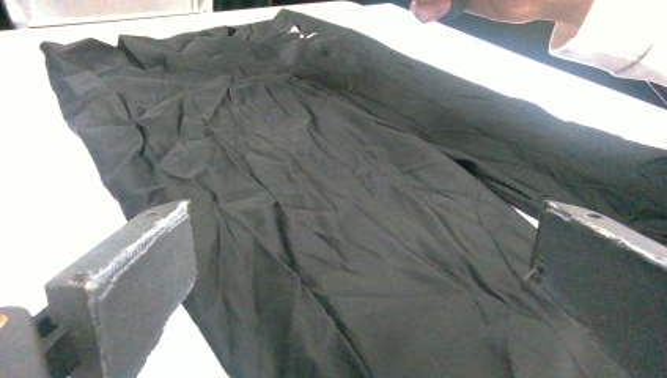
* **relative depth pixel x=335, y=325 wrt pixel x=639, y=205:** -12.1 cm
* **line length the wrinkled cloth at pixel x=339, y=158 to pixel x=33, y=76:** 24.8 cm
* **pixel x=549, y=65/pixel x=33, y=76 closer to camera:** pixel x=33, y=76
